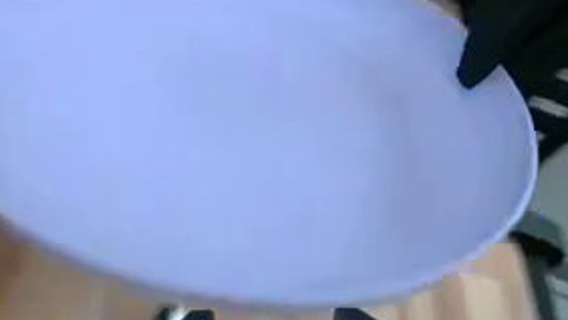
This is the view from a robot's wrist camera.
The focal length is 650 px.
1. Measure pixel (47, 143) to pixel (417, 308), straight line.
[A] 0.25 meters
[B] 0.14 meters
[A]
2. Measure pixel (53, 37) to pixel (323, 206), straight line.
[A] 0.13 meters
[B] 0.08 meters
[A]
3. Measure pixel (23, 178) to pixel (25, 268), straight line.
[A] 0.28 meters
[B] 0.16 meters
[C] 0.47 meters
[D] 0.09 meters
[D]
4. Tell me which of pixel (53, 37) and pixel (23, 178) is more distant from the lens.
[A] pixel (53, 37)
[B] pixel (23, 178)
[A]
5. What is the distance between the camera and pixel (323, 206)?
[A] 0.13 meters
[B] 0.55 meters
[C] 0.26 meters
[C]
